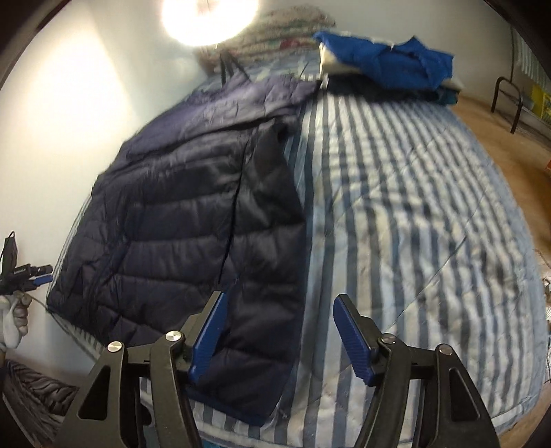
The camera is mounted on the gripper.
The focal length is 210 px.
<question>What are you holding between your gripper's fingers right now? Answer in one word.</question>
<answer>Nothing</answer>
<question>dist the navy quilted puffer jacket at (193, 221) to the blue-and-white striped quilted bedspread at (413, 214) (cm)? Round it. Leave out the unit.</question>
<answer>24</answer>
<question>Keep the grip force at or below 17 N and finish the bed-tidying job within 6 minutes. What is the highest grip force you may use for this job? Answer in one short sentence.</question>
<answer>The highest grip force allowed is 17 N.</answer>
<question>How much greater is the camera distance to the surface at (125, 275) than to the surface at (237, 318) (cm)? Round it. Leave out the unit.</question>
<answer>5</answer>
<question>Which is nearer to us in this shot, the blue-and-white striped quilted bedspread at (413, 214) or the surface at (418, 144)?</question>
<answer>blue-and-white striped quilted bedspread at (413, 214)</answer>
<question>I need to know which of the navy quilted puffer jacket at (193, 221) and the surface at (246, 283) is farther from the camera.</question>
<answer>navy quilted puffer jacket at (193, 221)</answer>
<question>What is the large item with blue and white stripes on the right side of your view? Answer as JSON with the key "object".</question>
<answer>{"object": "bedspread"}</answer>
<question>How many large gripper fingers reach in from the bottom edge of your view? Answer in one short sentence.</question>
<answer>Two large gripper fingers reach in from the bottom edge.</answer>
